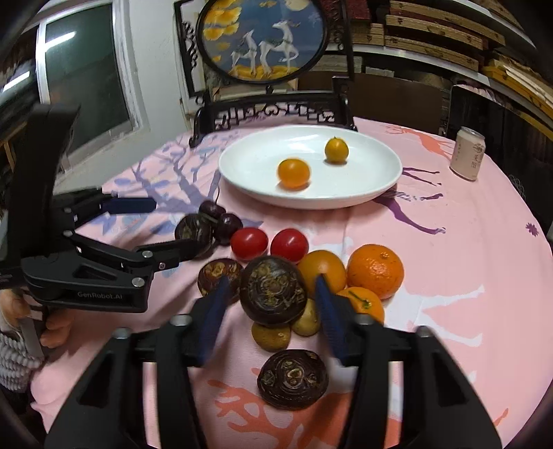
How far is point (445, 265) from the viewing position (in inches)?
5.99

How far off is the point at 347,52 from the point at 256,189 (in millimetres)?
419

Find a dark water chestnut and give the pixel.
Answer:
[273, 292]

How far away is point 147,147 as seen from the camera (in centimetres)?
110.8

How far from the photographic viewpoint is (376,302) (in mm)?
113

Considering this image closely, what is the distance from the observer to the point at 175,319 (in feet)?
0.245

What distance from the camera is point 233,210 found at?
243 mm

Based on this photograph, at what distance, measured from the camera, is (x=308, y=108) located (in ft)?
1.476

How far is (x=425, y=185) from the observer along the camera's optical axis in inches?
9.77

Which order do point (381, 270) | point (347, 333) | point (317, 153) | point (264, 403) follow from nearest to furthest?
point (347, 333)
point (264, 403)
point (381, 270)
point (317, 153)

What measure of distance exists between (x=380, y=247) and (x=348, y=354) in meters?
0.102

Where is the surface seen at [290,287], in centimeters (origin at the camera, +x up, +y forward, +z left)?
(-3.4, 11.2, -0.9)

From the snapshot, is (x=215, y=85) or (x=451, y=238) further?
(x=215, y=85)

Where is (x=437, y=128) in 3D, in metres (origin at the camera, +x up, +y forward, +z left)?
(0.496, 0.754, -0.833)

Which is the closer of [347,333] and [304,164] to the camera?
[347,333]

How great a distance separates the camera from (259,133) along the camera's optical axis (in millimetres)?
357

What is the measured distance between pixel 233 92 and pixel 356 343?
5.098 feet

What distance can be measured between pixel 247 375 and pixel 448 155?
53.0 centimetres
